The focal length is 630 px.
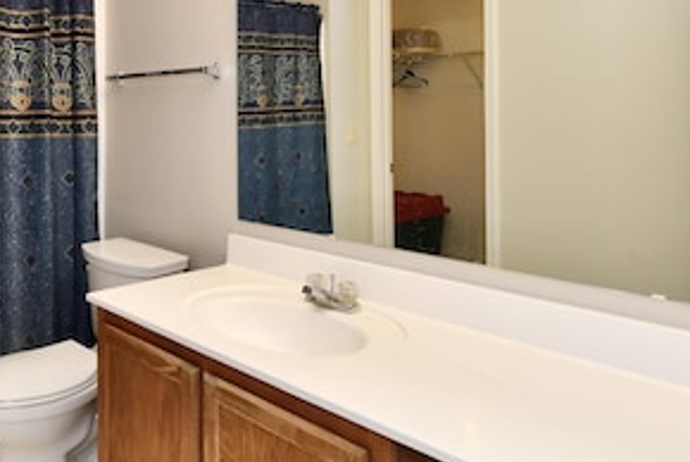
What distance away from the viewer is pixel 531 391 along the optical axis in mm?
1255

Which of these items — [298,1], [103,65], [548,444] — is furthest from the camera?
[103,65]

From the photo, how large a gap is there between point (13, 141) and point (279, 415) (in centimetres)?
156

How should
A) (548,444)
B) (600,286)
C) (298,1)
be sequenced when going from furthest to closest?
(298,1) > (600,286) > (548,444)

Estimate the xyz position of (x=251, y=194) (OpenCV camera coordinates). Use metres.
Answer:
(-0.30, -0.12, 1.96)

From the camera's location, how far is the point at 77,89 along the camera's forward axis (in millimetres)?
2292

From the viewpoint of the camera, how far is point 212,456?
1.36 metres

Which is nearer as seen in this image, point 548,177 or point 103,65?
point 548,177

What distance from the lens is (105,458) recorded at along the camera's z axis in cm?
164

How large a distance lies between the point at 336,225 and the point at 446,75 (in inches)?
19.6

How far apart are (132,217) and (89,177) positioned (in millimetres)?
254

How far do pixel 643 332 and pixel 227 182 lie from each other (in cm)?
116

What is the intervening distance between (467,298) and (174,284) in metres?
0.74

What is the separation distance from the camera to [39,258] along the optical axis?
7.52 ft

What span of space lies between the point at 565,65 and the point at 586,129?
0.14m

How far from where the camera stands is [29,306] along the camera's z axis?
2292 millimetres

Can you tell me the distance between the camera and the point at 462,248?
1578 mm

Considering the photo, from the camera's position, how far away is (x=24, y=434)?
5.82ft

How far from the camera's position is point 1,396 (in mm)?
1716

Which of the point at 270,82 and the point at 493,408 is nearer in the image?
the point at 493,408

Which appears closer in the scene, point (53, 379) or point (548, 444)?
point (548, 444)

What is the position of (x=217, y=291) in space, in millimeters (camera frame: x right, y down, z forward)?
(-344, 158, 1684)

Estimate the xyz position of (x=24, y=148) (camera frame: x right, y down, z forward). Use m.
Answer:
(-1.21, -0.30, 2.18)
